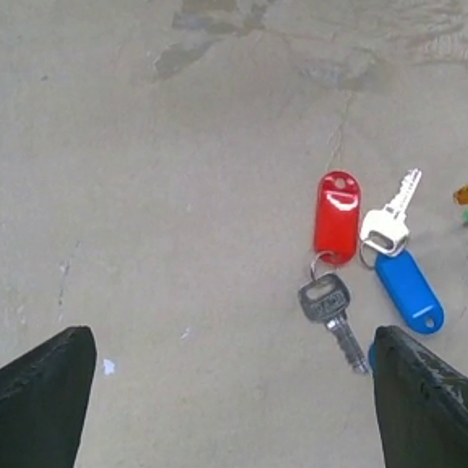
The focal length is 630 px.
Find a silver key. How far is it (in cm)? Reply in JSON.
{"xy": [326, 295], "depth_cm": 31.0}
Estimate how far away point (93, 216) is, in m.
0.289
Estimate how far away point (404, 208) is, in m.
0.330
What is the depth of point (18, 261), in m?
0.276
